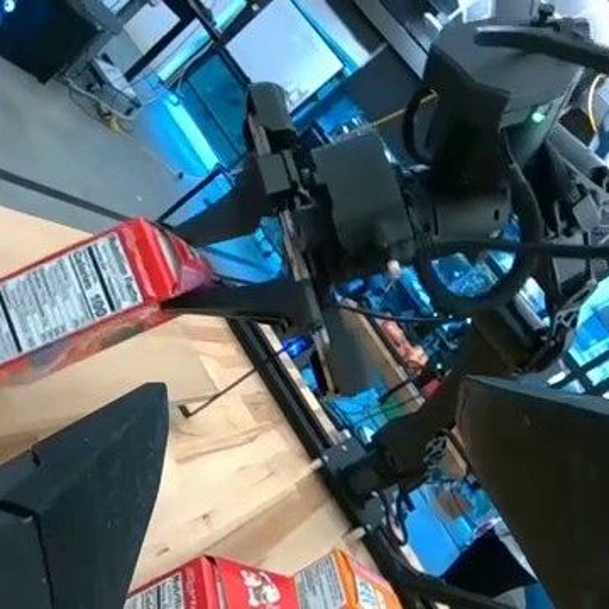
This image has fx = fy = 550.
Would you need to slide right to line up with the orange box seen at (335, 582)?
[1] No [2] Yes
[2] Yes
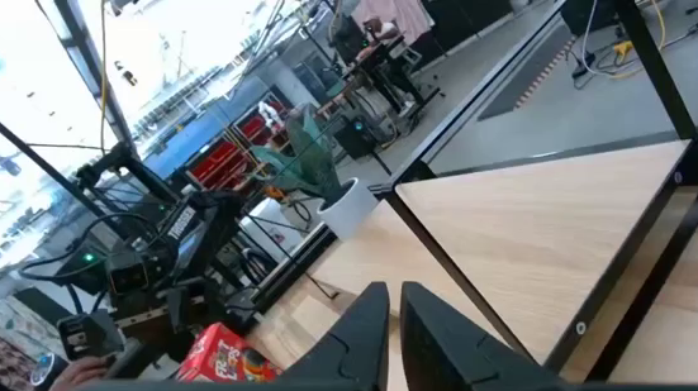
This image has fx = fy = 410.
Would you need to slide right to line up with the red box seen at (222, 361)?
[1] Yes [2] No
[2] No
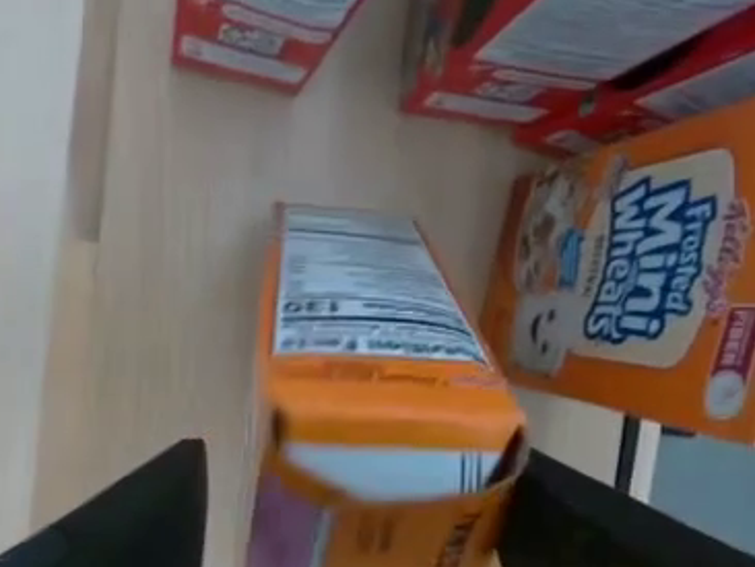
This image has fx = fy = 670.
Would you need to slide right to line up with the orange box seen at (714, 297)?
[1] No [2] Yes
[2] Yes
